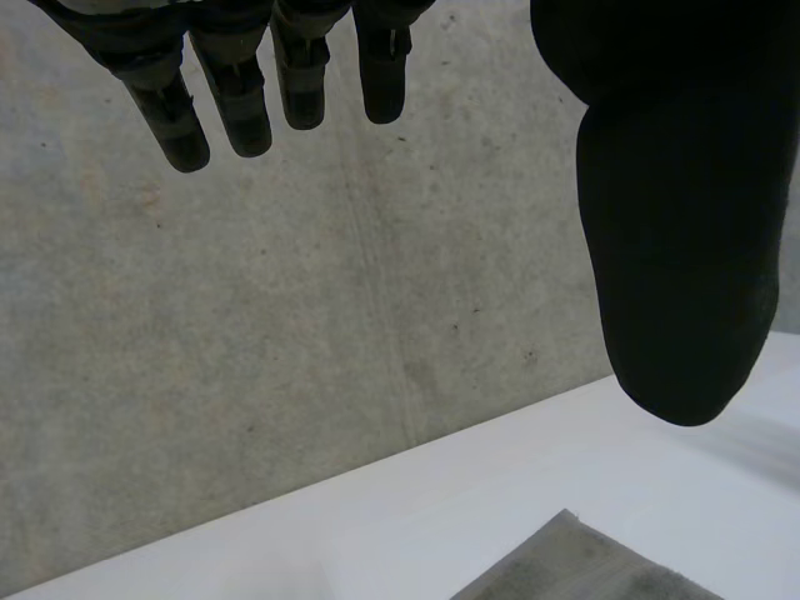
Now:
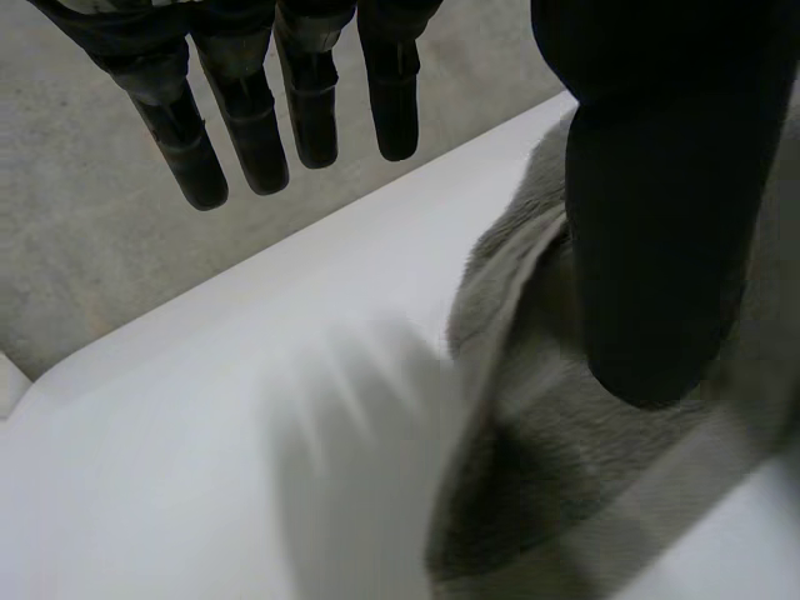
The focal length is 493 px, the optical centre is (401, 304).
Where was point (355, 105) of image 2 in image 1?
[330, 405]
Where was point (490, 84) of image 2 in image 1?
[450, 399]
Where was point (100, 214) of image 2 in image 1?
[81, 470]
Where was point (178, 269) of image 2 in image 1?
[134, 526]
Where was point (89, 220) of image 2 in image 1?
[69, 474]
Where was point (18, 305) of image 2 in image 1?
out of view
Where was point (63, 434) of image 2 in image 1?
out of view
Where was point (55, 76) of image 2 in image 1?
[87, 359]
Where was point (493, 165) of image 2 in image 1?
[431, 499]
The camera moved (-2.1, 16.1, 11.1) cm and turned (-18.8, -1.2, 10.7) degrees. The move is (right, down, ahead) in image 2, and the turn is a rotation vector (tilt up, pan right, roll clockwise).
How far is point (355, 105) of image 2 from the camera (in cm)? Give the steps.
In image 1: (330, 405)
Lens distortion: small
With the camera's turn undone = (330, 405) rotated by (18.8, 1.2, -10.7) degrees = (346, 253)
Disparity in y = 253 − 105 = 148 px
Pixels from centre = 253 − 304 = -51 px
Depth = (focal length × move down − pixels from centre × move ahead) ÷ disparity = (493 × 16.1 − (-51) × 11.1) ÷ 148 = (7937.3 − (-566.1)) ÷ 148 = 8503.4 ÷ 148 = 57.5 cm
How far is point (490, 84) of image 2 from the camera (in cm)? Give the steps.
In image 1: (450, 399)
Lens distortion: small
With the camera's turn undone = (450, 399) rotated by (18.8, 1.2, -10.7) degrees = (462, 225)
Disparity in y = 225 − 84 = 141 px
Pixels from centre = 225 − 304 = -79 px
Depth = (focal length × move down − pixels from centre × move ahead) ÷ disparity = (493 × 16.1 − (-79) × 11.1) ÷ 141 = (7937.3 − (-876.9)) ÷ 141 = 8814.2 ÷ 141 = 62.5 cm
